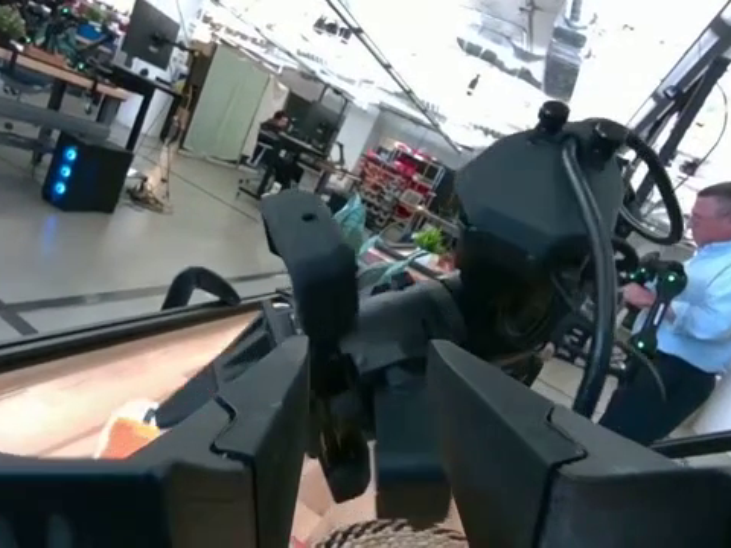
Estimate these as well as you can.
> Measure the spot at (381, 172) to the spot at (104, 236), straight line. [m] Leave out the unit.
2.77
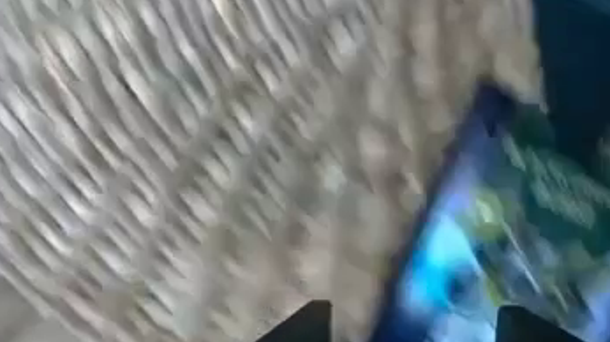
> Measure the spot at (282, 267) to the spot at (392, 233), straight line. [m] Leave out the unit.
0.03
